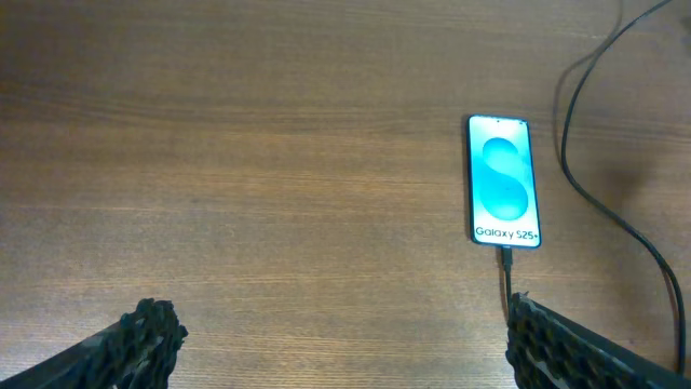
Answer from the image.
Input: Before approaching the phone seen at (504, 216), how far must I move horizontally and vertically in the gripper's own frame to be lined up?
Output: 172 mm right / 115 mm down
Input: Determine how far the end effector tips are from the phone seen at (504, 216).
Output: 332 mm
